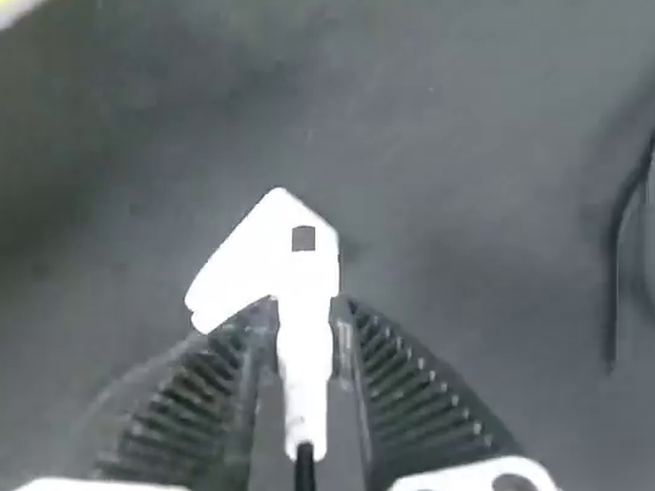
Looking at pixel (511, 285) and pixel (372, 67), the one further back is pixel (511, 285).
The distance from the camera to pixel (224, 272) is 192 mm.
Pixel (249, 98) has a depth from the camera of 183 mm.
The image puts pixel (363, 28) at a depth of 176 mm.
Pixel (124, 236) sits 198 mm from the camera.
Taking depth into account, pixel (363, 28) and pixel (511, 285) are 109 mm apart.
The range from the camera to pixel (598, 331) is 220 mm.
